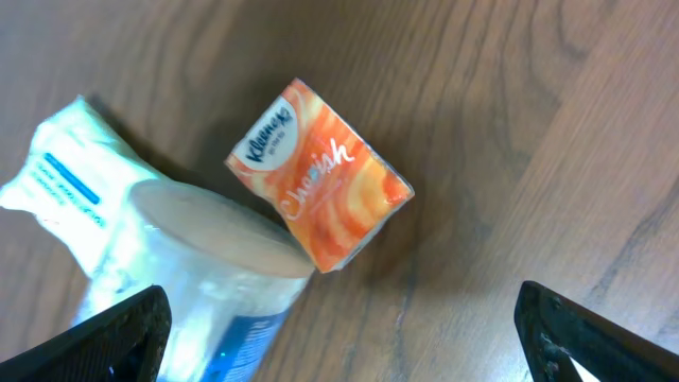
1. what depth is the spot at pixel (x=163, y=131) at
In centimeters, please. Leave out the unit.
21
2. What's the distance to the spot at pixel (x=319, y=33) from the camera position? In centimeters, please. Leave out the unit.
19
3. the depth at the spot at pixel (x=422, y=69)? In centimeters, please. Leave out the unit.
17
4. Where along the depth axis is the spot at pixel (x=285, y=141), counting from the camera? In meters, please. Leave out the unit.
0.15
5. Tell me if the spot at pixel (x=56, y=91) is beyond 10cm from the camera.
Yes.
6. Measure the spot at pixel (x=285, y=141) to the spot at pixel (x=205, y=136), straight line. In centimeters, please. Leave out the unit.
7
